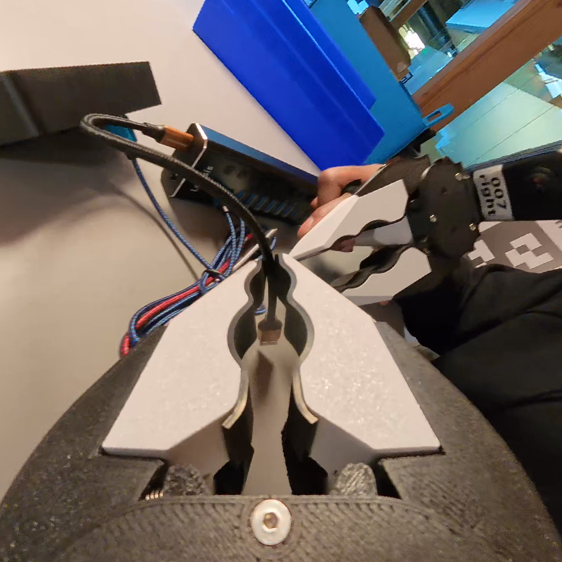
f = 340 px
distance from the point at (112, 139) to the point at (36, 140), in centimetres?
It comes to 9.8 centimetres.
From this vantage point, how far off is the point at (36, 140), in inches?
7.3 inches from the camera.
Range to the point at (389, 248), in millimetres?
The point at (389, 248) sits about 264 millimetres away.
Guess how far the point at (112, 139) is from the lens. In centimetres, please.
Roughly 12.6 centimetres from the viewpoint.
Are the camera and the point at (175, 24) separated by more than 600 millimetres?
no
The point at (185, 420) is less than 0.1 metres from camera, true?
yes
